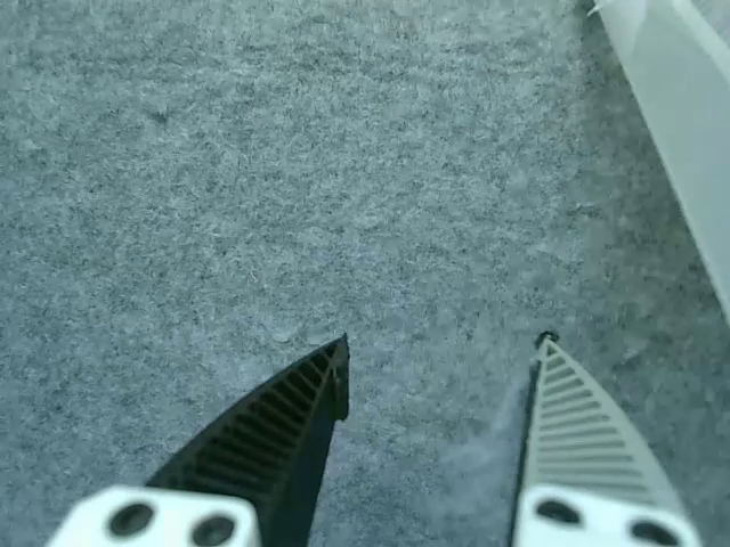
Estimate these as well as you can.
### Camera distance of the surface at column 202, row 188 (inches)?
7.8 in.

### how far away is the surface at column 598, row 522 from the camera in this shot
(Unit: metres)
0.068 m.

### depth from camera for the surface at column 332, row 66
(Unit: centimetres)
18.6 cm.

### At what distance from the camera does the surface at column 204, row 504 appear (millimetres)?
75 mm.

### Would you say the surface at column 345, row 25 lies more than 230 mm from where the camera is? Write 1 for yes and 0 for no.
0

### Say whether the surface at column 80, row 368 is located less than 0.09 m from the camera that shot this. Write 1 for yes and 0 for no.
0

